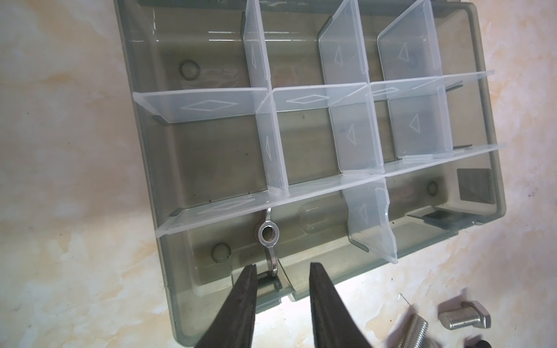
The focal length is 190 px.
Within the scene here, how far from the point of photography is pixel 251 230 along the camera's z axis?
0.16 meters

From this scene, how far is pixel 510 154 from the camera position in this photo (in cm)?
27.4

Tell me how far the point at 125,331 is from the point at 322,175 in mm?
189

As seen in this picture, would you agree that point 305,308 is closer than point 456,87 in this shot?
Yes

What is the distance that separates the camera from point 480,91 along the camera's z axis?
19.1 cm

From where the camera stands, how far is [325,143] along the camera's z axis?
18.7 centimetres

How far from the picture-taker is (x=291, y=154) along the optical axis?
17.7cm

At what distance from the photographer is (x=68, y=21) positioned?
13.7 cm

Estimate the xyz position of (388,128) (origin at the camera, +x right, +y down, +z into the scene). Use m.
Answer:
(0.115, -0.038, 0.209)

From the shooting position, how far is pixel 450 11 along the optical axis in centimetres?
19.0

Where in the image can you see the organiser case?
[186,289]

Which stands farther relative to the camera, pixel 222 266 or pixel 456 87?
pixel 456 87

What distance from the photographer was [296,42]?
18.0 cm

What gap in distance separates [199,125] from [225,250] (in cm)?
9.7

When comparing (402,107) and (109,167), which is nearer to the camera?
(109,167)

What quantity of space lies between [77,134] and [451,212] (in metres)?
0.33

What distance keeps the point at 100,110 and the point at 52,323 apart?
0.14 m

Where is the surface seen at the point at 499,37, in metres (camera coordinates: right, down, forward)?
(0.313, -0.171, 0.276)
